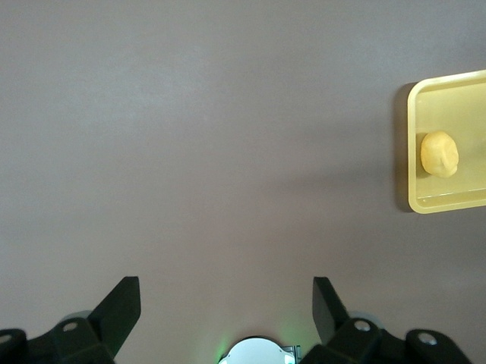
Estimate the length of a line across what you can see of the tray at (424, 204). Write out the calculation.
Real size ≈ 26.3 cm
Edge pixels: (446, 76), (446, 211)
Size in the image = 211 - 76 = 135 px
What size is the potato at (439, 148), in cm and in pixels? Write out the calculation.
Real size ≈ 8.9 cm
Edge pixels: (439, 130), (439, 177)
Size in the image = 177 - 130 = 47 px
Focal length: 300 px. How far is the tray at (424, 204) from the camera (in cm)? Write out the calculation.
Distance = focal length × real size / size in the image = 300 × 26.3 / 135 = 58.4 cm
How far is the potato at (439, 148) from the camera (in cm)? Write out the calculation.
Distance = focal length × real size / size in the image = 300 × 8.9 / 47 = 56.8 cm
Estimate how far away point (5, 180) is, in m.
0.613
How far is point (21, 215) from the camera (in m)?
0.632
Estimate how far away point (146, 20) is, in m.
0.533
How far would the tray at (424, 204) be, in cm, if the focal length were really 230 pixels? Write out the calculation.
Distance = focal length × real size / size in the image = 230 × 26.3 / 135 = 44.8 cm
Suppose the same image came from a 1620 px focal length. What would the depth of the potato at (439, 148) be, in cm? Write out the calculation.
Distance = focal length × real size / size in the image = 1620 × 8.9 / 47 = 306.8 cm
